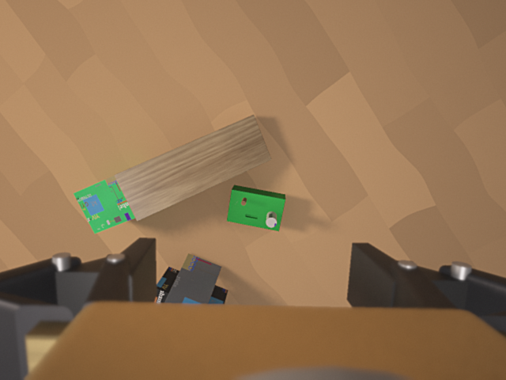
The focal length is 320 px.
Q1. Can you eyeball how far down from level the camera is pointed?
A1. 75 deg

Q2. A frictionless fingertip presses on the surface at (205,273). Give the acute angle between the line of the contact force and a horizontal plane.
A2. 26 deg

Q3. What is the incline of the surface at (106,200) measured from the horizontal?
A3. 0 deg

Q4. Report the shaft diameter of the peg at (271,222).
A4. 12 mm

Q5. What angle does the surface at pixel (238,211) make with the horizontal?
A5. 0 deg

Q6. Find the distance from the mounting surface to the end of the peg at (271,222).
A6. 22 mm

